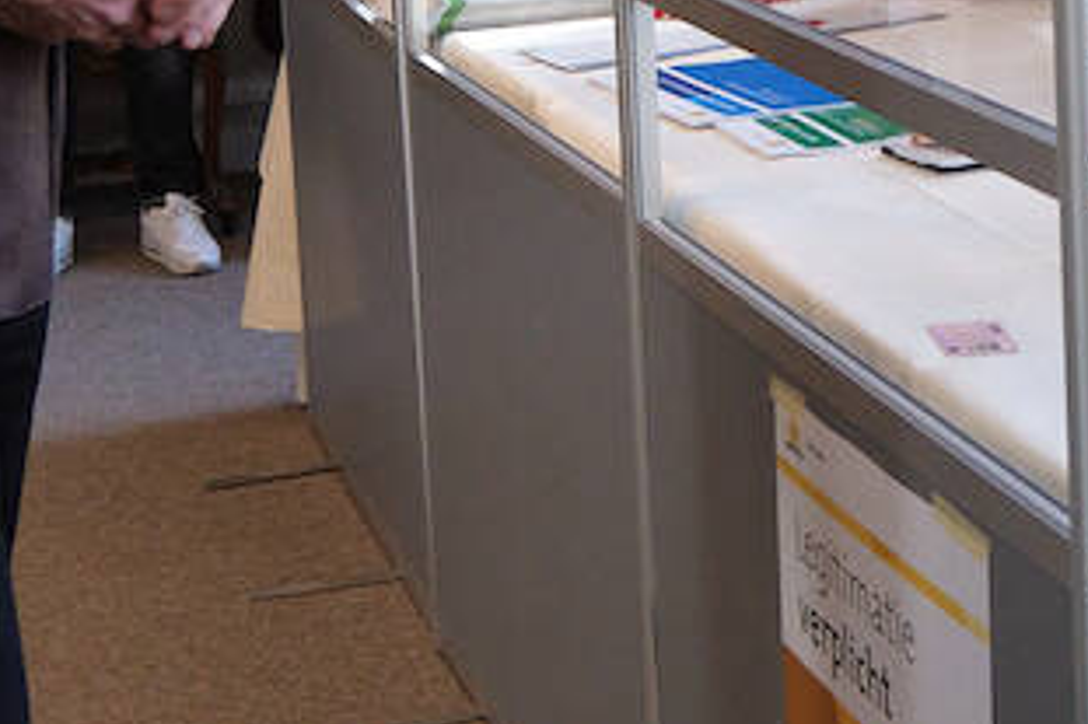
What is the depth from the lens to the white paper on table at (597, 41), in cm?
337.5
